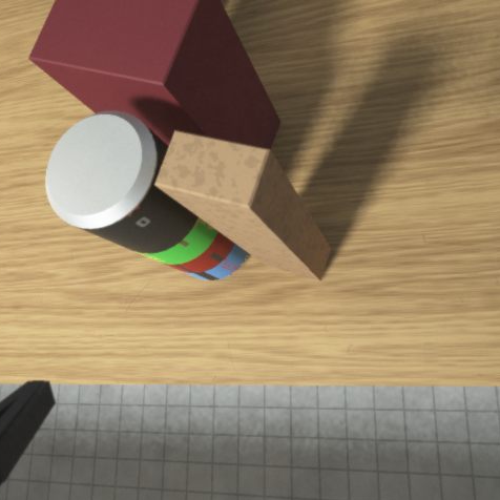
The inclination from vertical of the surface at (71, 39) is 90°.
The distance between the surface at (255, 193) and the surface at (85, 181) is 3.1 in.
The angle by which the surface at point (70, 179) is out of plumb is 90°.
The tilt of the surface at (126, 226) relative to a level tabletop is 90°.
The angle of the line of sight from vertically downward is 23°.
